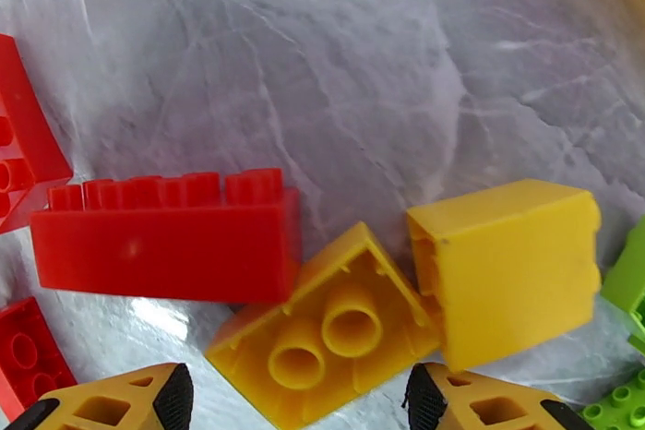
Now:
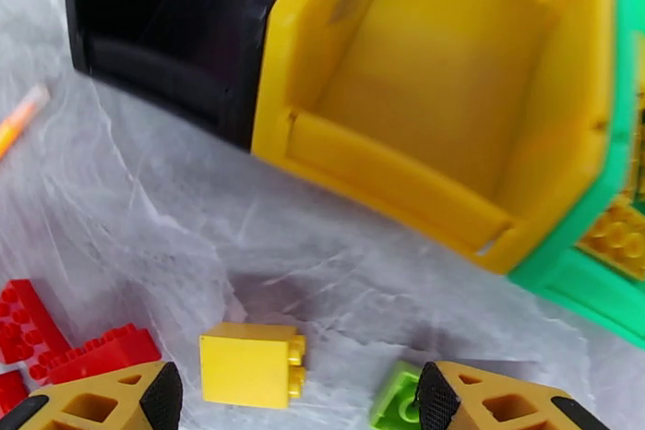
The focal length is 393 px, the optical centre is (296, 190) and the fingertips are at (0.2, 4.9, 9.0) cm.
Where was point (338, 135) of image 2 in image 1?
out of view
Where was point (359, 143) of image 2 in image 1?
out of view
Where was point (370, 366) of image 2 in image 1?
[612, 220]
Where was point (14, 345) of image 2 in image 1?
out of view
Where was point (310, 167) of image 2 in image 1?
out of view
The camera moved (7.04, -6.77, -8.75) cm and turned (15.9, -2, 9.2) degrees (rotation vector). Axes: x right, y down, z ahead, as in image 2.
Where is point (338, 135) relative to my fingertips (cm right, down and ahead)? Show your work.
Same point in image 1: out of view, so can't triangulate
Depth ≈ 14.2 cm
Right of the camera = (x − centre x) × depth ÷ focal length = (338 − 296) × 14.2 ÷ 393 = 1.5 cm
Down from the camera = (y − centre y) × depth ÷ focal length = (135 − 190) × 14.2 ÷ 393 = -2.0 cm
From the fingertips = (right, down, depth) − fingertips = (1.5, -2.0, 14.2) − (0.2, 4.9, 9.0) = (1.3, -6.9, 5.2) cm
Between the fingers? no
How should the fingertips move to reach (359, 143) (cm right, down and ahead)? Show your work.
Same point in image 1: out of view, so can't triangulate
Depth ≈ 14.1 cm
Right of the camera = (x − centre x) × depth ÷ focal length = (359 − 296) × 14.1 ÷ 393 = 2.3 cm
Down from the camera = (y − centre y) × depth ÷ focal length = (143 − 190) × 14.1 ÷ 393 = -1.7 cm
From the fingertips = (right, down, depth) − fingertips = (2.3, -1.7, 14.1) − (0.2, 4.9, 9.0) = (2.1, -6.6, 5.1) cm
Between the fingers? no
